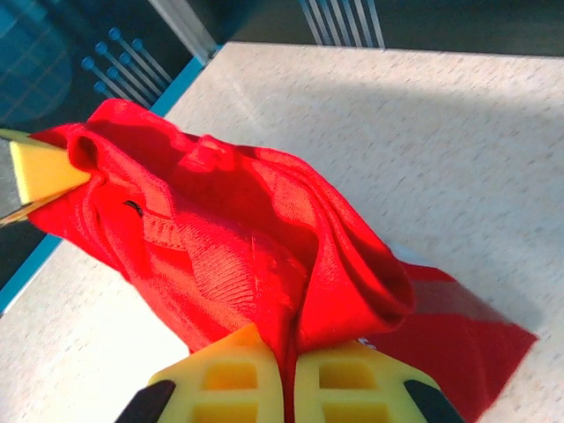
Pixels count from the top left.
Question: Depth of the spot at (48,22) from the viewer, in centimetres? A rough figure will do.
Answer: Maybe 56 cm.

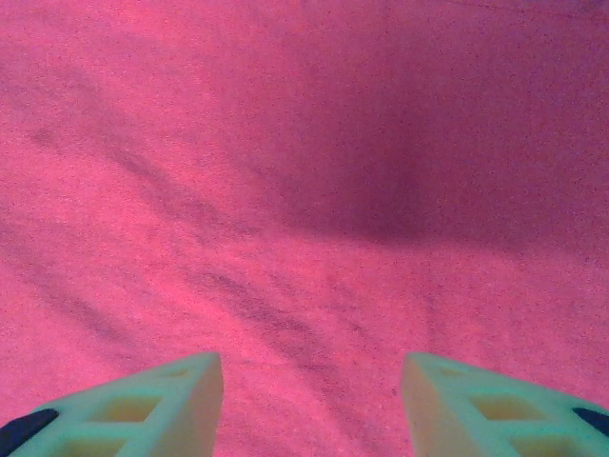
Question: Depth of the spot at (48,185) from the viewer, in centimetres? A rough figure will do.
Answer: Maybe 16 cm.

